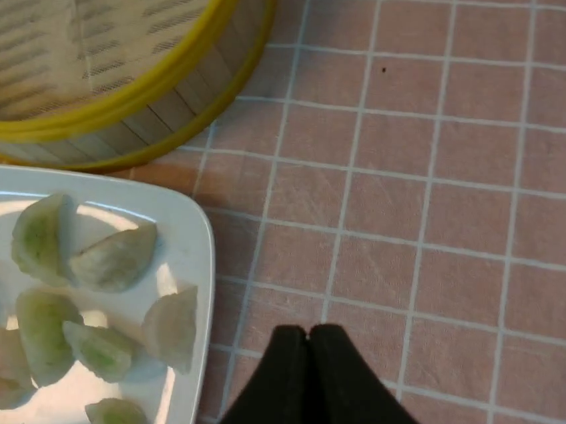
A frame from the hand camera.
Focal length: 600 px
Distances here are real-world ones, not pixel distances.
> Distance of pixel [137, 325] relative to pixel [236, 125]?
Approximately 14.0 centimeters
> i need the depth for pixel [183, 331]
Approximately 34.8 centimeters
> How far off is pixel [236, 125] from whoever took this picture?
Approximately 39.0 centimeters
